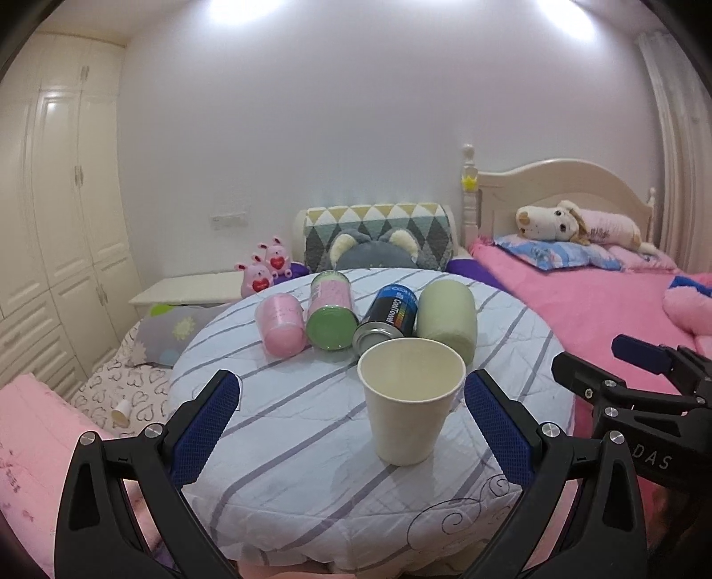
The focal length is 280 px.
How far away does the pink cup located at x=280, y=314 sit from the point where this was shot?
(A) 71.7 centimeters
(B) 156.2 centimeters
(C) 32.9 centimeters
C
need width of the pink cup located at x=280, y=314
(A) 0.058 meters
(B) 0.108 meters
A
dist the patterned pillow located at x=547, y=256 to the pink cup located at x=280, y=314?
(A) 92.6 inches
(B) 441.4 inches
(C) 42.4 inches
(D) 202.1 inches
C
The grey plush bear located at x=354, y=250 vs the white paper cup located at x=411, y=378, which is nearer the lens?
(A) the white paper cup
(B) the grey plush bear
A
